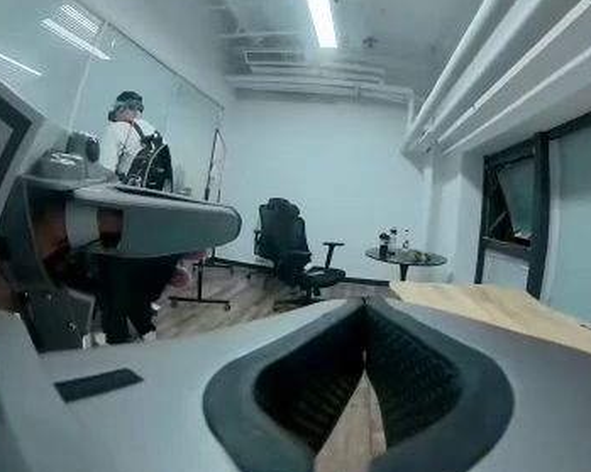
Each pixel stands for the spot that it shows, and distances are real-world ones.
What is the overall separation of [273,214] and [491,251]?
2.318 meters

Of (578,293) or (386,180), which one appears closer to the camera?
(578,293)

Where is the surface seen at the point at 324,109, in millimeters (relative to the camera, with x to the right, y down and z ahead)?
(354, -1790, 3314)

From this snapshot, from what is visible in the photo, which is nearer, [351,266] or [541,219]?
[541,219]

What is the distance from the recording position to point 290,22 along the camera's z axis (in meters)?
2.459

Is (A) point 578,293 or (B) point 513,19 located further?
(A) point 578,293

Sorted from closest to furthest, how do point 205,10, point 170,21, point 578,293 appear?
point 578,293 → point 170,21 → point 205,10

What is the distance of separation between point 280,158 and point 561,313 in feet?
11.454

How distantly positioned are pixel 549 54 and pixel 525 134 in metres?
0.753

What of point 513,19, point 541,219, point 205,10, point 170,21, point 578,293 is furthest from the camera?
point 205,10

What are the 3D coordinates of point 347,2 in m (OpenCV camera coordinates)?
(0.409, -2.354, 1.868)

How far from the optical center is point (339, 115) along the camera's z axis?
326.4 cm

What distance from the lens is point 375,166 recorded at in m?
3.220

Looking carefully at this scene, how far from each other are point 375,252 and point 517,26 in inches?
81.04

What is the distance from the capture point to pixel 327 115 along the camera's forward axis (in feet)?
10.870

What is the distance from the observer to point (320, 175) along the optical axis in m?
3.451

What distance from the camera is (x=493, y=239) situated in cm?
196.7

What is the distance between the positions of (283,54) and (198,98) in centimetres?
127.0

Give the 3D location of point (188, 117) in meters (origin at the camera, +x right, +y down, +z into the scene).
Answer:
(-1.423, -1.419, 3.024)

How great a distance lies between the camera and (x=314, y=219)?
355.9cm

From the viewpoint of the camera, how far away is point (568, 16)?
384mm

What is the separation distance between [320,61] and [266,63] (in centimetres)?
74.1

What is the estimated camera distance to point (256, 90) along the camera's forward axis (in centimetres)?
357.3
